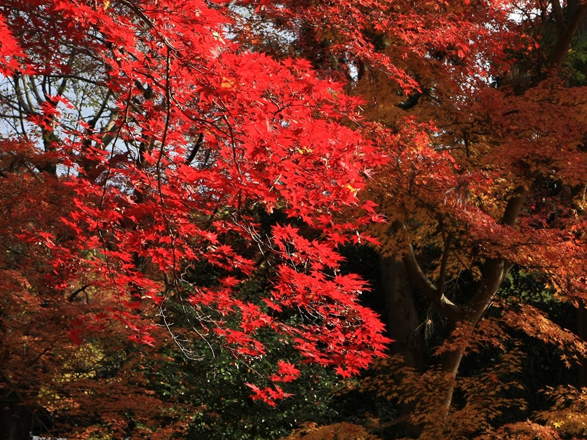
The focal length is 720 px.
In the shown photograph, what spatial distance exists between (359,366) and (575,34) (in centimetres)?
620

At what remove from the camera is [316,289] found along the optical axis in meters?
4.51

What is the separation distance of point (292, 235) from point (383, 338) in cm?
88

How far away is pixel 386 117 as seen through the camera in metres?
7.26

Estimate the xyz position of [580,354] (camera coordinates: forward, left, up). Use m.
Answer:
(9.03, -3.61, -1.69)

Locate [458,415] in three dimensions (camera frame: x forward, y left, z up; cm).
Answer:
(686, -157, -186)

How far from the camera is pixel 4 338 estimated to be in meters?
7.29

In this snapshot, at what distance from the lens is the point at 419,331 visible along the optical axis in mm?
10137

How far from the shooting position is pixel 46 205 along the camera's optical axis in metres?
7.20

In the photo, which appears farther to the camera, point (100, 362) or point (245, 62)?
point (100, 362)

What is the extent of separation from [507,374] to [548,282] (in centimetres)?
298

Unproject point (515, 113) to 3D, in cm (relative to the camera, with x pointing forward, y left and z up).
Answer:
(675, -209, 100)

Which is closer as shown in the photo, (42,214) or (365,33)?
(42,214)

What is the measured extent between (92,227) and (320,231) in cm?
516

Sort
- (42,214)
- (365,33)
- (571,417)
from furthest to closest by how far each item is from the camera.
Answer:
1. (365,33)
2. (42,214)
3. (571,417)

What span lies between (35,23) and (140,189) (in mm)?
1399

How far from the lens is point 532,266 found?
6.59 metres

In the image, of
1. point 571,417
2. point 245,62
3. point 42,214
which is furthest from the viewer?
point 42,214

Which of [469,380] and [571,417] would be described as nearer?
[571,417]

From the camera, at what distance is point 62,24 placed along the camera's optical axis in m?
5.99

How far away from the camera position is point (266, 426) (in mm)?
7679

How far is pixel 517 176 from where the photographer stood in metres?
6.87

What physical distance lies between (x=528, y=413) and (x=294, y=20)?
6.00m
